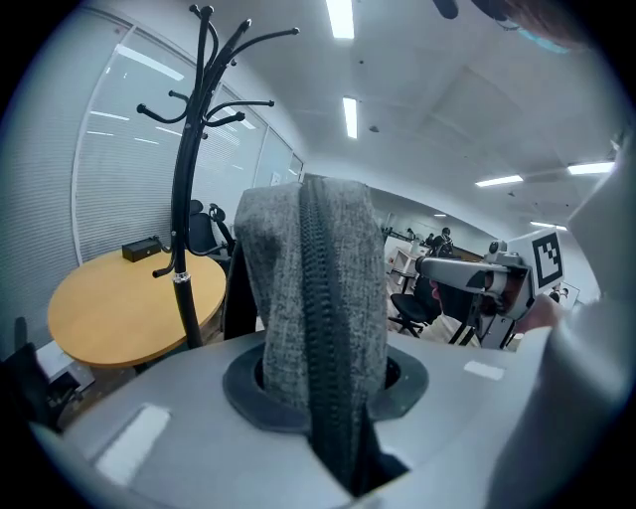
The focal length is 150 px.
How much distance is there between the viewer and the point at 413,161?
288.1 centimetres

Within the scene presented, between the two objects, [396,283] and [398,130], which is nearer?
[398,130]

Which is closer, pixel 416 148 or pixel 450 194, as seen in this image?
pixel 416 148

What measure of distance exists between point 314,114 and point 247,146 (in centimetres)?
166.7

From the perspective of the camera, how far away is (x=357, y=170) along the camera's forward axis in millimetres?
3527

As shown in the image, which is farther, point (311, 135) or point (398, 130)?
point (311, 135)

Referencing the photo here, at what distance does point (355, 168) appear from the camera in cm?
351.8

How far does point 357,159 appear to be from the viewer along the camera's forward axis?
3.385 meters

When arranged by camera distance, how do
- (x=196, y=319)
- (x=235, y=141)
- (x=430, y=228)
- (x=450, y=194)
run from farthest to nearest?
(x=430, y=228) > (x=450, y=194) > (x=235, y=141) > (x=196, y=319)

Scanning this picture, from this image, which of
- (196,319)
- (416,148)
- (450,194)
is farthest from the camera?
(450,194)

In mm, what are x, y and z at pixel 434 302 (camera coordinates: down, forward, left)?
(578, 1399, -1306)

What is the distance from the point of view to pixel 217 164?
1366mm

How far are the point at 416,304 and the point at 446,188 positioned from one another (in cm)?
319.4

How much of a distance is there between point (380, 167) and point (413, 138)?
1099mm

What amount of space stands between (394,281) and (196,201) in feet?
12.774

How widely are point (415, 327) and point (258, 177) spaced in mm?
3228

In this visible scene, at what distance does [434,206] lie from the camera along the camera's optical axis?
315.9 cm

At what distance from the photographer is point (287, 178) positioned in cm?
319.3

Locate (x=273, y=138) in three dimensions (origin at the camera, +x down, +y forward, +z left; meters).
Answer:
(-1.928, 2.142, 0.771)

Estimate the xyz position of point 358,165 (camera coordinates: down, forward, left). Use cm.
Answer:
(-220.5, 345.8, -100.0)

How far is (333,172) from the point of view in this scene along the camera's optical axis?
377.0cm

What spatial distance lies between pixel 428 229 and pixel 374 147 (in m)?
2.662

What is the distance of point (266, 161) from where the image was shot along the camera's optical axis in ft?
7.336
